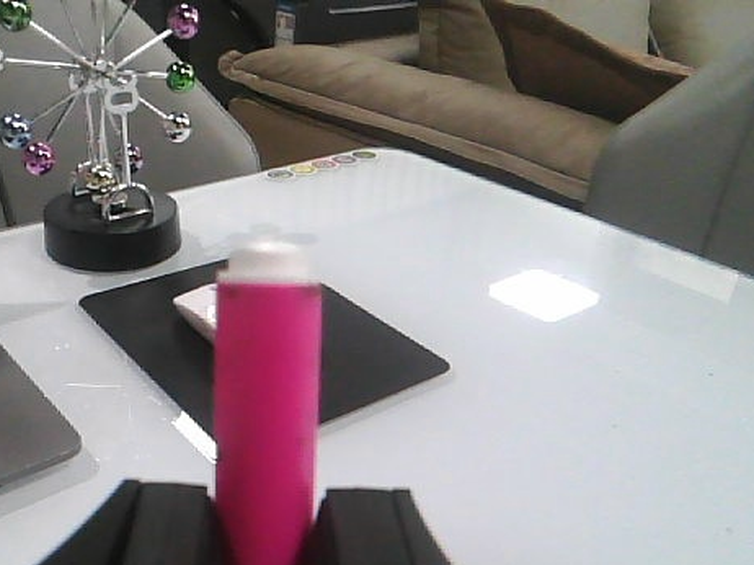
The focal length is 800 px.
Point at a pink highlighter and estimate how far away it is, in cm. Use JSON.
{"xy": [266, 333], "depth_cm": 10.3}
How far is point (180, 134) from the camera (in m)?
0.62
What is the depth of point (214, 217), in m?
0.69
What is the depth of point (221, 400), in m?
0.11
